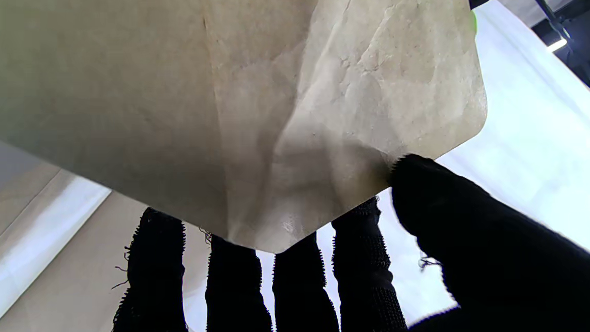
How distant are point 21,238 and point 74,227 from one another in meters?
0.066

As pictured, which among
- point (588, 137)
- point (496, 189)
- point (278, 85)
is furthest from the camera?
point (588, 137)

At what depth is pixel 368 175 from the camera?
10.0 centimetres

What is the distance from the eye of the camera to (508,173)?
26.22 inches

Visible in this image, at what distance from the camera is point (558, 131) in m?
0.775

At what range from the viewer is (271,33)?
78 mm

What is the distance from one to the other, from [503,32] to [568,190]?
1.610 feet

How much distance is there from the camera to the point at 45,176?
0.421 m

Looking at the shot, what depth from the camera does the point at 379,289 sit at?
3.79 inches

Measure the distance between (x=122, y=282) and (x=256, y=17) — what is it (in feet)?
1.591

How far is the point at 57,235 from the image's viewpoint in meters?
0.423

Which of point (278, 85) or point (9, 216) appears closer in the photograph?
point (278, 85)

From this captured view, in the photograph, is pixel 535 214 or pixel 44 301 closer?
pixel 44 301

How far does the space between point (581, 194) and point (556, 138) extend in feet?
0.524

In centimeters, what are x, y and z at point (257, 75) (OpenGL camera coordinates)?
(-1.0, 2.5, -7.8)

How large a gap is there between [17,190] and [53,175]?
4.5 centimetres

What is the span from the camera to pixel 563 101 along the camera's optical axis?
0.830 meters

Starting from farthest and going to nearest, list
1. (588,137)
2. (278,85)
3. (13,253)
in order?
(588,137)
(13,253)
(278,85)

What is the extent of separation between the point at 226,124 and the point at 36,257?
511 millimetres

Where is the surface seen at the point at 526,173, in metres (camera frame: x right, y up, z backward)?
(0.572, -0.019, -0.683)

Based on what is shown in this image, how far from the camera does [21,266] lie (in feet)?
1.337

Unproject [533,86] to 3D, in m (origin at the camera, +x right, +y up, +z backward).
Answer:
(0.700, 0.232, -0.807)

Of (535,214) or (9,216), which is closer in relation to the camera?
(9,216)
